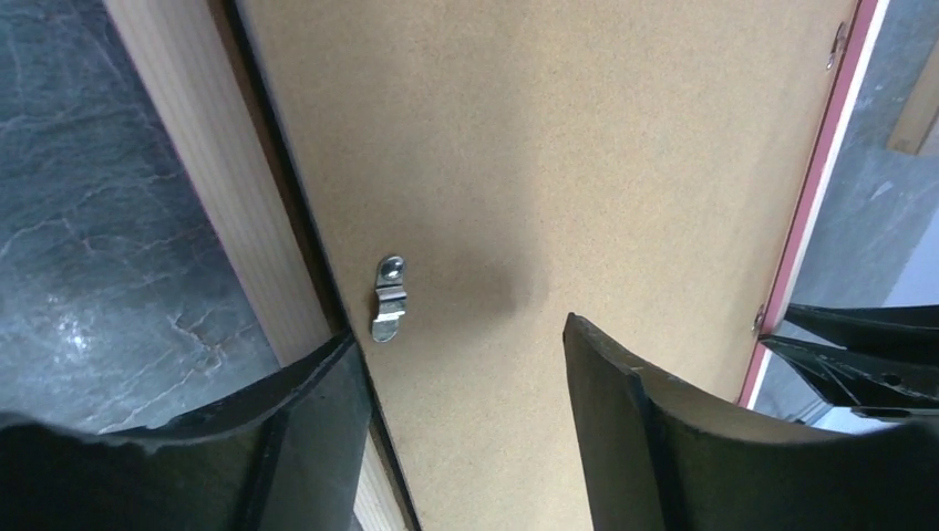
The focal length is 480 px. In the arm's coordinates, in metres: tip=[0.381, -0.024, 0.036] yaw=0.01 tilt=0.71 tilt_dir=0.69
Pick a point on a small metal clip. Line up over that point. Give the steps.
Small metal clip: pixel (388, 299)
Where the gripper would land: (447, 307)
Gap right in the picture ≈ -0.021 m
Gap up in the picture ≈ 0.010 m
Picture right, in the arm's axes = (cos(yaw), sin(yaw)) = (cos(0.01), sin(0.01)) = (1.000, 0.010)
Picture up, in the arm's axes = (-sin(yaw), cos(yaw)) = (-0.010, 1.000)
Move = gap right · picture right + gap up · picture up = -0.021 · (1.000, 0.010) + 0.010 · (-0.010, 1.000) = (-0.021, 0.010) m
Goal = tip + move = (0.381, -0.024) + (-0.021, 0.010) = (0.360, -0.014) m
Length of the move = √((-0.021)² + 0.010²) = 0.023 m
Already lined up (within 0.02 m)? 0.023 ≥ 0.02, so no
